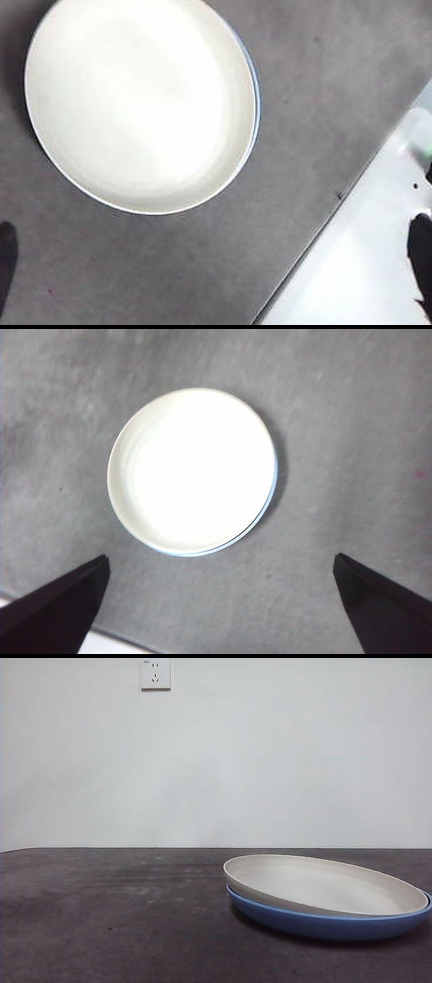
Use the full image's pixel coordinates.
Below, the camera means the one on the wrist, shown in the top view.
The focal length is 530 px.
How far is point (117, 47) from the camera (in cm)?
46.5
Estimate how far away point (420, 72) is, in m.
0.605
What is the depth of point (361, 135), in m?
0.554
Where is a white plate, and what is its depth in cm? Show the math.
Pixel: (138, 92)
Edge pixels: (52, 6), (229, 184)
Span in the image = sqrt((229 - 52)**2 + (184 - 6)**2) = 251 px
Physical span ~ 20.9 cm
Distance = focal length * physical span / span in the image = 530 * 20.9 / 251 = 44.1 cm
